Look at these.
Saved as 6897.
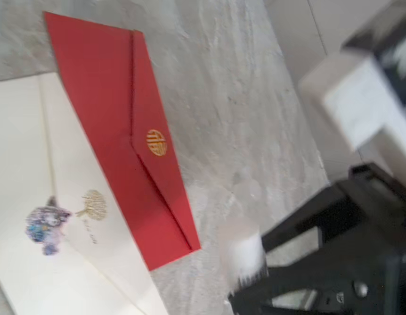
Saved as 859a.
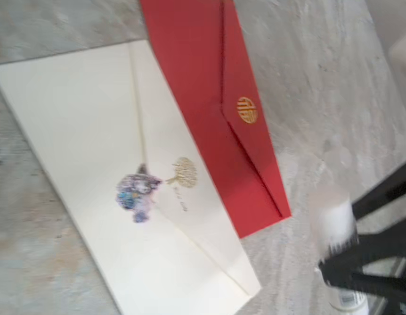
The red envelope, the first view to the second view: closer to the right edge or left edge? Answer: Right edge
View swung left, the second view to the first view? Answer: No
